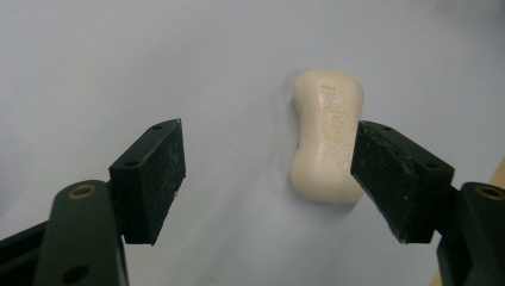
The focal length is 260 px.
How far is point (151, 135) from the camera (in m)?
0.088
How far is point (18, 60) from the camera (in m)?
0.206
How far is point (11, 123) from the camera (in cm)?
19.0
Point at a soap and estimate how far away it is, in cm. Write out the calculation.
Pixel: (325, 143)
Edges: (326, 70), (326, 201)
Apparent size = 201 - 70 = 131 px
Actual size ~ 8.9 cm
Distance = focal length * actual size / apparent size = 260 * 8.9 / 131 = 17.7 cm
